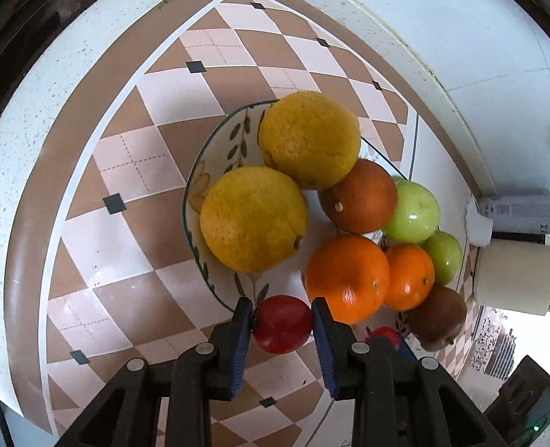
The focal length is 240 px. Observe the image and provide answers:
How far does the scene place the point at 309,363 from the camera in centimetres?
18.8

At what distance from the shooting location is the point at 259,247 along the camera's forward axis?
4.17 inches

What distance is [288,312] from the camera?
0.109 metres

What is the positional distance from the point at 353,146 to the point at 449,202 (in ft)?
0.954

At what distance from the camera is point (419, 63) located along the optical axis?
0.709ft

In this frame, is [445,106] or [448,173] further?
[448,173]

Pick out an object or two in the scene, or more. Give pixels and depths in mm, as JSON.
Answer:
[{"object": "fruit plate", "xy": [217, 151], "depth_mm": 135}, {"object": "big orange", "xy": [347, 277], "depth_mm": 137}]

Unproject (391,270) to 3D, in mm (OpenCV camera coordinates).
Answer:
(99, 39, 178)

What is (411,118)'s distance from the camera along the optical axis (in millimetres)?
260

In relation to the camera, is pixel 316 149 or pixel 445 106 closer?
pixel 316 149

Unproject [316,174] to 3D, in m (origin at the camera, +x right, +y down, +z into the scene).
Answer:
(0.022, -0.027, 0.125)

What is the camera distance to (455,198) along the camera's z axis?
12.18 inches

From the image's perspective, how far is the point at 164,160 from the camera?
0.472 ft

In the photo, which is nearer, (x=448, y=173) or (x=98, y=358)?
(x=98, y=358)

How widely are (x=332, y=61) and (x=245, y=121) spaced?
152mm

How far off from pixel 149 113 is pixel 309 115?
11.3cm

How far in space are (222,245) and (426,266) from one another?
0.567 feet

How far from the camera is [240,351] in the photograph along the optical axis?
0.084 meters
